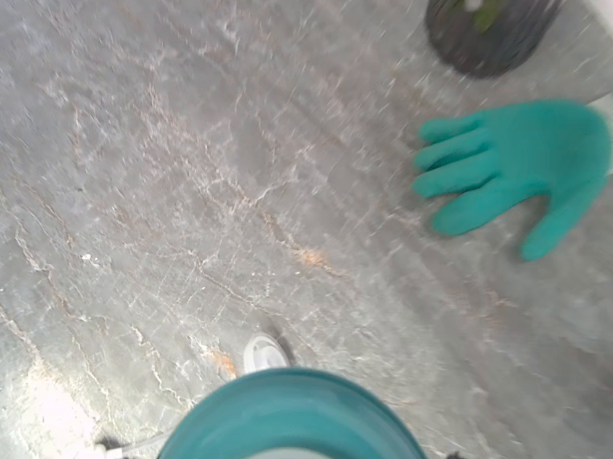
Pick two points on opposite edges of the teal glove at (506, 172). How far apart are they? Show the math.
Physical span ≈ 15.1 cm
Edges: (416, 155), (600, 190)
Apparent span = √((600 - 416)² + (190 - 155)²) = 187 px
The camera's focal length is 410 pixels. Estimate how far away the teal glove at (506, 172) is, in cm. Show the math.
Distance = focal length × physical span / apparent span = 410 × 15.1 / 187 = 33.1 cm
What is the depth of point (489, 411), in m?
0.310
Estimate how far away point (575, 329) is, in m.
0.328
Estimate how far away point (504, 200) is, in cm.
33.3
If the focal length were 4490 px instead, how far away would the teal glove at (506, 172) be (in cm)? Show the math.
Distance = focal length × physical span / apparent span = 4490 × 15.1 / 187 = 362.6 cm
